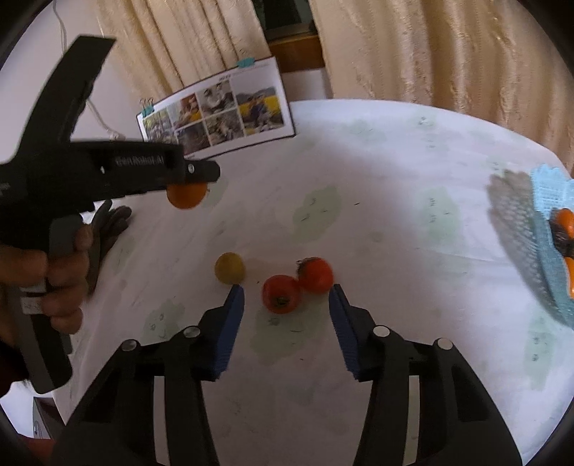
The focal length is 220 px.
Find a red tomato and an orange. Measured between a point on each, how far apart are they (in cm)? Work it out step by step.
Red tomato: at (282, 291), depth ≈ 14.2 cm
Orange: at (184, 196), depth ≈ 15.6 cm
Difference in the image plane ≈ 10.1 cm
Depth difference = 15.6 − 14.2 = 1.4 cm
Straight-line distance = √(difference in the image plane² + depth difference²) = √(10.1² + 1.4²) = 10.2 cm
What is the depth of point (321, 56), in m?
0.492
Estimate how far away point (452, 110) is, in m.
0.364
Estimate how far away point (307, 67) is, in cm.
53.8
